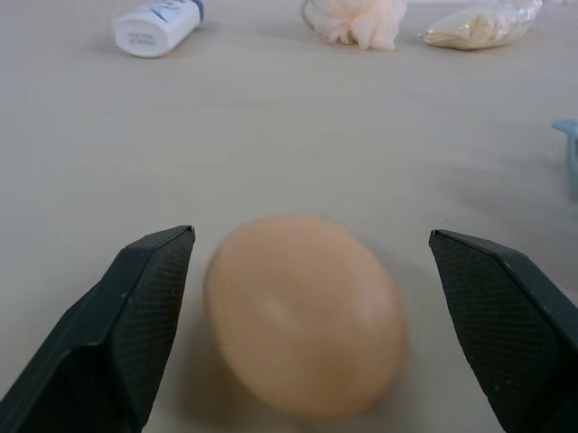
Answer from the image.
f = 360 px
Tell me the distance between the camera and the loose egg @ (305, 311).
7.9 cm
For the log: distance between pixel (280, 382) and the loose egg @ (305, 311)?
1.5 cm
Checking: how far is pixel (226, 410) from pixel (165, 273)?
3.4 cm
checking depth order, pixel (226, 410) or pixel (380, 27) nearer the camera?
pixel (226, 410)
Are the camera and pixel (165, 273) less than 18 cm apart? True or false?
true
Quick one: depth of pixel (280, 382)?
7.5 cm
